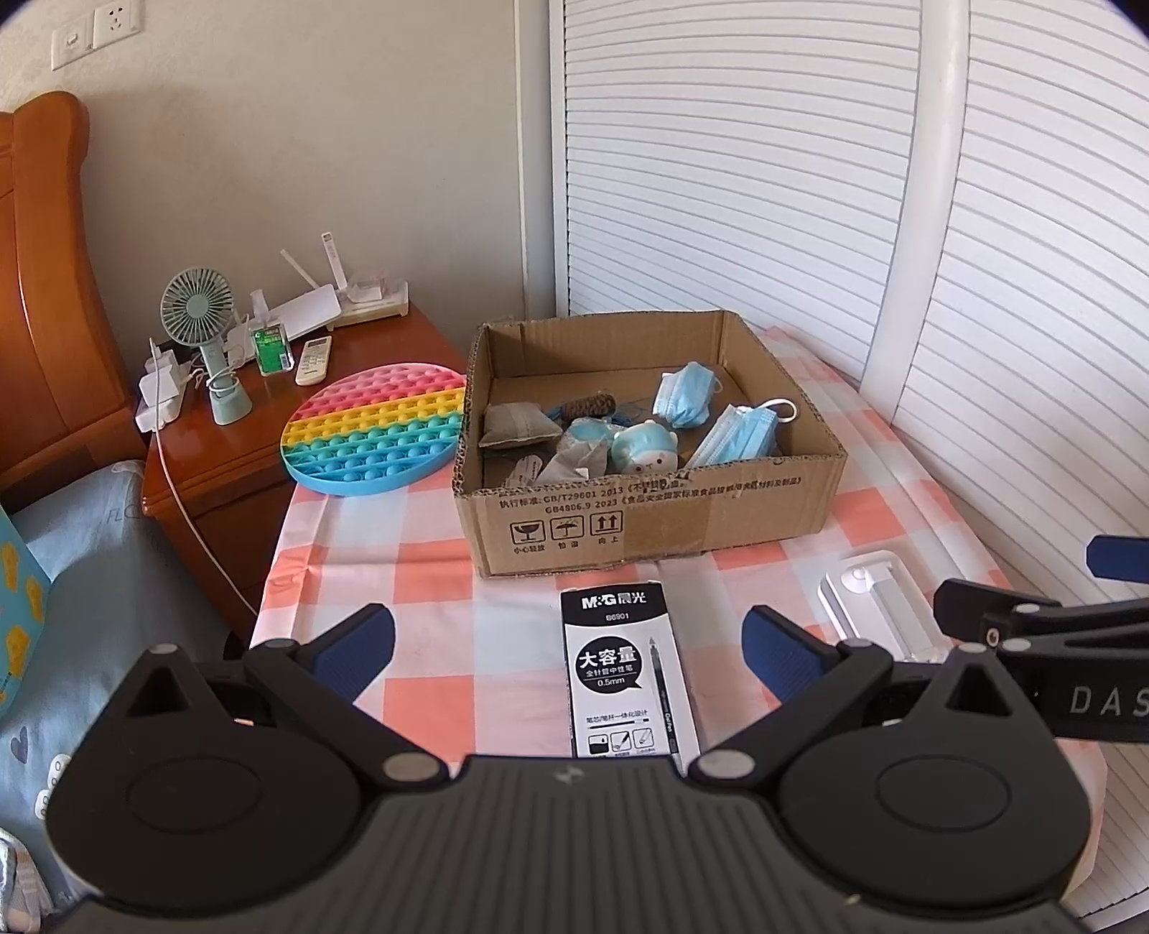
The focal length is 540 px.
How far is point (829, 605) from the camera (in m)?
0.323
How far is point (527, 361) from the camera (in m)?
0.524
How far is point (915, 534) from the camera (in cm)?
36.6
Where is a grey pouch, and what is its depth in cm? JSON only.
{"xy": [519, 426], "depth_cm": 40.7}
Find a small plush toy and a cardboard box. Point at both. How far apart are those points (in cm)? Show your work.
Small plush toy: at (645, 450), depth ≈ 36.7 cm
Cardboard box: at (650, 504), depth ≈ 32.5 cm
Gap across the image ≈ 3.5 cm
Depth gap = 36.7 − 32.5 = 4.2 cm
Total distance = √(gap across the image² + depth gap²) = √(3.5² + 4.2²) = 5.5 cm
